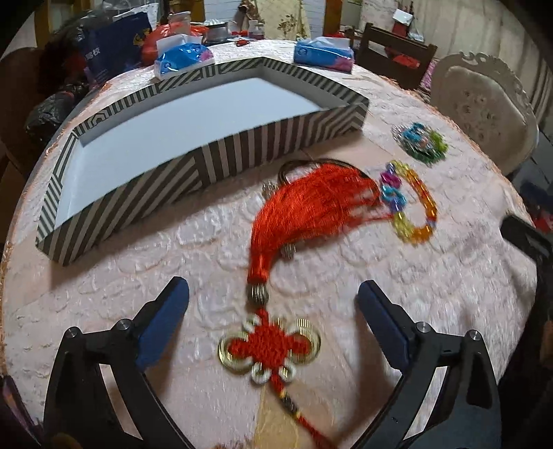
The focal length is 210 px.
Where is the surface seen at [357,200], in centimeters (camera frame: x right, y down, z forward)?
(6.0, -1.8, 14.3)

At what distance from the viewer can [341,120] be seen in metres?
0.175

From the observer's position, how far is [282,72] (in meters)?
0.258

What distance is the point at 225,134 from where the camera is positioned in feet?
0.632

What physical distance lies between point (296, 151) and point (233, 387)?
0.177 metres

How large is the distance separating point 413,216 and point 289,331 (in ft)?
0.422

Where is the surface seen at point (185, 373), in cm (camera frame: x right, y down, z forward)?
(-4.6, 7.8, 8.5)

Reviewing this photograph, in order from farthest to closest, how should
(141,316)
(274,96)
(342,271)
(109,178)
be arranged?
(274,96)
(109,178)
(342,271)
(141,316)

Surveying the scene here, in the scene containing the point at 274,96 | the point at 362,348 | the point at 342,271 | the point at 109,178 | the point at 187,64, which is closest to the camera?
the point at 362,348

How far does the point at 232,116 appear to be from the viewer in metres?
0.213

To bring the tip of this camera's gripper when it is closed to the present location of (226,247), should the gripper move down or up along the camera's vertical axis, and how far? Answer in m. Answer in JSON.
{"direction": "up", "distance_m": 0.022}

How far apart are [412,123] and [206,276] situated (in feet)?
1.087

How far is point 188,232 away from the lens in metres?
0.133

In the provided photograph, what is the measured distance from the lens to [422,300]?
0.350ft

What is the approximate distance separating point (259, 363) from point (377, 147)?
0.697 ft

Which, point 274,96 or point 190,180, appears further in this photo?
point 274,96

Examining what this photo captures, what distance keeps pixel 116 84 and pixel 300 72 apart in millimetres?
572

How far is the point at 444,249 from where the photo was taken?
0.126m

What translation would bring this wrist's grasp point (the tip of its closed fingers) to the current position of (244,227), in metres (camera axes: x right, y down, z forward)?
(-0.018, -0.034, 0.005)

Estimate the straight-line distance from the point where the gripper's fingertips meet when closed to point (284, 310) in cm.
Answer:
2.6

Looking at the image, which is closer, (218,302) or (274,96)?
(218,302)

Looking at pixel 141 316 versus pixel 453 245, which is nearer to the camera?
pixel 141 316

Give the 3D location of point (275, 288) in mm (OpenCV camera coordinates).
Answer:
(1, 34, 115)

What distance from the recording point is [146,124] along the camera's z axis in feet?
0.703

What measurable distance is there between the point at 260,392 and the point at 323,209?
112 mm

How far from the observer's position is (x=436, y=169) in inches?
7.12

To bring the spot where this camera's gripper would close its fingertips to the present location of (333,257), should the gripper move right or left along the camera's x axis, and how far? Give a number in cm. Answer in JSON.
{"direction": "right", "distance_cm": 3.6}
